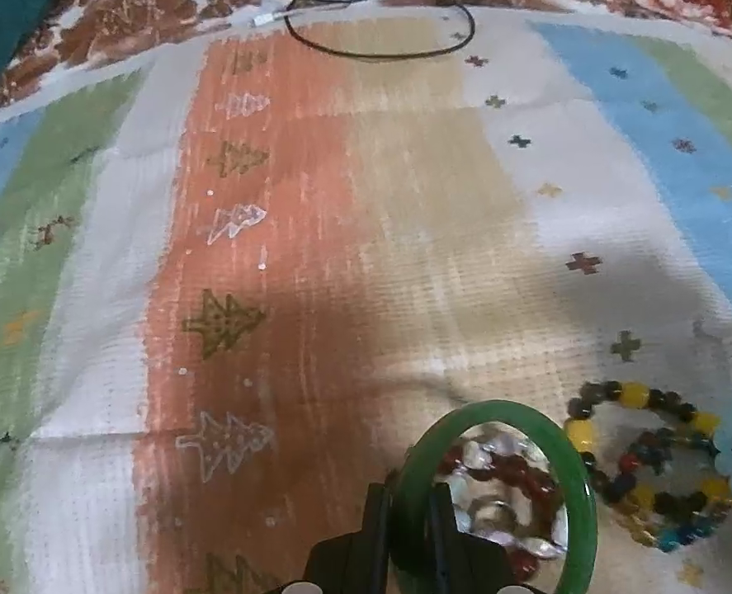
How much more depth does point [442, 90] have than point [576, 253] in cm?

10.6

What's the range from the camera to the striped cloth seen at [316, 247] in cm?

27.3

Find the distance between point [705, 520] and the striped cloth seen at [316, 247]. Report lengths in cm.

23.7

Calculate the distance from point [59, 287] to point [442, 90]. Report lengths in cm.

30.1

Kindly provide the distance between point [253, 208] and point [576, 253]. Report lengths in cm.

18.6

How far back from the lens is point [253, 208] in cm?

29.4

Let me check the distance from point [183, 310] to point [11, 518]. Report lengths in cm.

14.0

Guess how far point [183, 310] is from the lens. Report lengths in cm.

25.1

